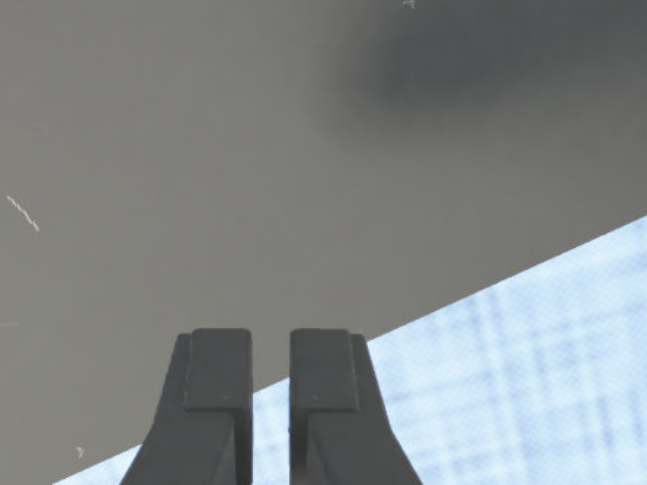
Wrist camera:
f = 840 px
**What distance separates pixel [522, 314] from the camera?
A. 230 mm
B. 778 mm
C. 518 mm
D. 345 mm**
A. 230 mm

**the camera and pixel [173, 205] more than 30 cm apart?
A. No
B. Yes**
A. No

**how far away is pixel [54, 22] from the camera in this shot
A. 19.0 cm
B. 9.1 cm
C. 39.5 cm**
A. 19.0 cm

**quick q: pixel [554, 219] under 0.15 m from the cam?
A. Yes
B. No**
B. No

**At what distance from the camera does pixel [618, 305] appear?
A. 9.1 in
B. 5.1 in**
A. 9.1 in

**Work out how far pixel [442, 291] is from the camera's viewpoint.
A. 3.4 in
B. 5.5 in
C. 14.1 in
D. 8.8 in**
D. 8.8 in

